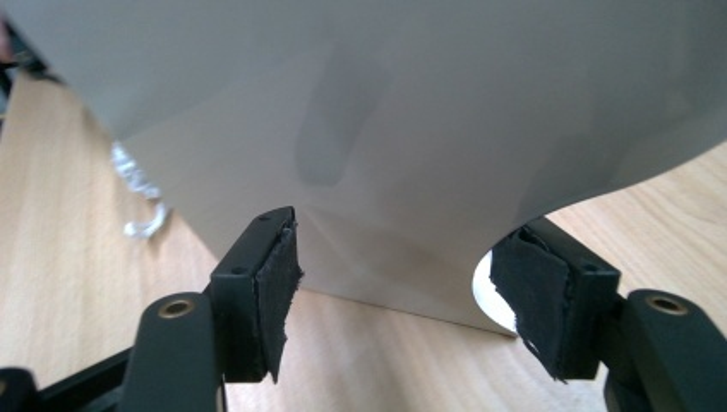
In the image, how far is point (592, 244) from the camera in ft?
0.591

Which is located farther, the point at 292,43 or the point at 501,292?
the point at 501,292

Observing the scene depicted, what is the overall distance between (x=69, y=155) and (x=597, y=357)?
29.0cm

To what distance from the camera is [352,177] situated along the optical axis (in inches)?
3.61

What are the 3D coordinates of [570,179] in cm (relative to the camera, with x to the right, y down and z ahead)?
(4.0, -0.5, 7.2)

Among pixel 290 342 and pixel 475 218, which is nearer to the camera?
pixel 475 218

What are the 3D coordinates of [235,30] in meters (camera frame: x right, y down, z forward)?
(-0.025, -0.034, 0.072)

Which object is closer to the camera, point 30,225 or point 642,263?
point 642,263

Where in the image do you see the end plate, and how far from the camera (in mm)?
(386,129), 78 mm

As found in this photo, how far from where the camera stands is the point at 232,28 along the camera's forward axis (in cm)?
7.2

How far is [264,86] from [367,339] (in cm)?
11.8

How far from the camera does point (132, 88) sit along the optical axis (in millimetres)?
91

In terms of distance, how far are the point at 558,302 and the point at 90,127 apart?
0.292m

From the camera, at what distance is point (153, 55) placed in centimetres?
8.2

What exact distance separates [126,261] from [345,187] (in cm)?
15.2

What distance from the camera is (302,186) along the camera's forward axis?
0.101 m

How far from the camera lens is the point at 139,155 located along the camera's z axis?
12.1 centimetres

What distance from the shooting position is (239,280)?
0.217 feet
